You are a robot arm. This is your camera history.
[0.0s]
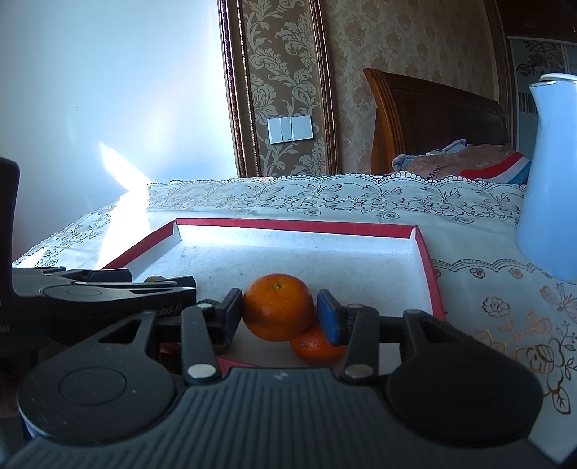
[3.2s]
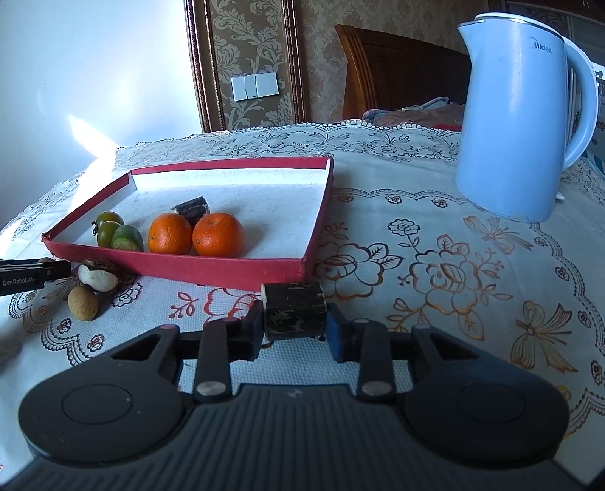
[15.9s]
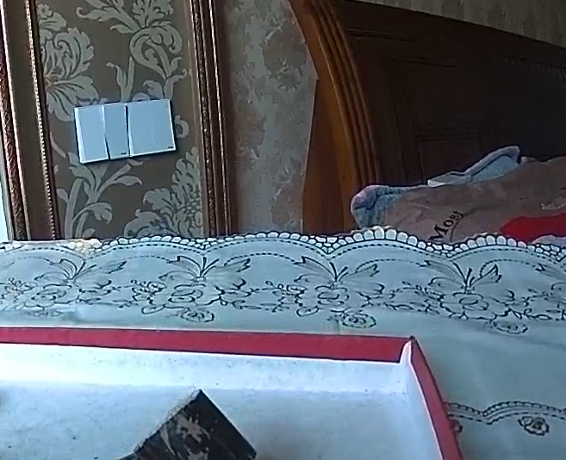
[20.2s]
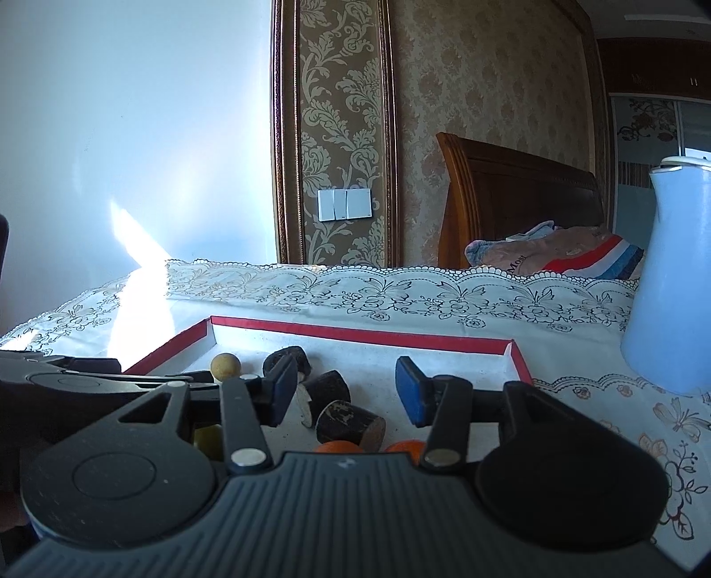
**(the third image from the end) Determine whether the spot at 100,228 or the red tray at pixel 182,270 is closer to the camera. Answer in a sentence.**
Measured from the camera, the closer of the spot at 100,228 and the red tray at pixel 182,270 is the red tray at pixel 182,270.

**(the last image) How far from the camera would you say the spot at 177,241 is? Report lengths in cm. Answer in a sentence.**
The estimated depth of the spot at 177,241 from the camera is 82.4 cm.

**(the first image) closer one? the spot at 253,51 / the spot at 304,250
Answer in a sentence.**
Measured from the camera, the closer of the spot at 253,51 and the spot at 304,250 is the spot at 304,250.

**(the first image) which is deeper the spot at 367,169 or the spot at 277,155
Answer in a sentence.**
Between the spot at 367,169 and the spot at 277,155, the more distant from the lens is the spot at 367,169.

